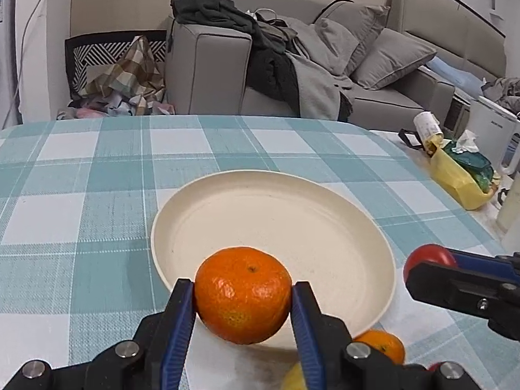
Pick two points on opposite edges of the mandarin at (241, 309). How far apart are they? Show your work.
True size ≈ 4.0 cm
Edges: (239, 344), (246, 246)
Size in the image = sqrt((246 - 239)^2 + (344 - 246)^2) = 98 px
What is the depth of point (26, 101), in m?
1.087
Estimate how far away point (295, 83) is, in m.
1.190
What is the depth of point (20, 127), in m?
0.453
